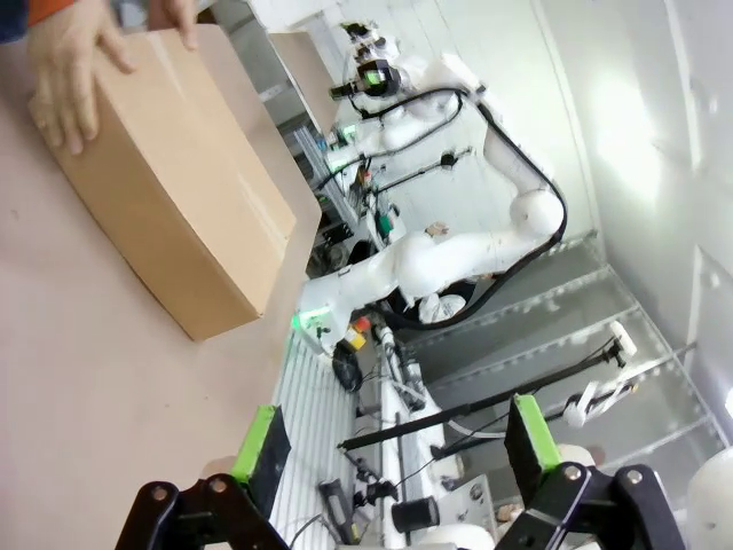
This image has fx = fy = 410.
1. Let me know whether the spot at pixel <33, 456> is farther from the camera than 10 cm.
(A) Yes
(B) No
(A) Yes
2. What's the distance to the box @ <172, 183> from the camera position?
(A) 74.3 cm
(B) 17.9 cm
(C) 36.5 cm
(C) 36.5 cm
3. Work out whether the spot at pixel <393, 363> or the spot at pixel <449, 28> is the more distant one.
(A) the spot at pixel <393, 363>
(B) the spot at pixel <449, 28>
(B) the spot at pixel <449, 28>
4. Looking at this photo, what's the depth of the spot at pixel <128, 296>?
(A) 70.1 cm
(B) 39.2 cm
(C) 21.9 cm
(B) 39.2 cm
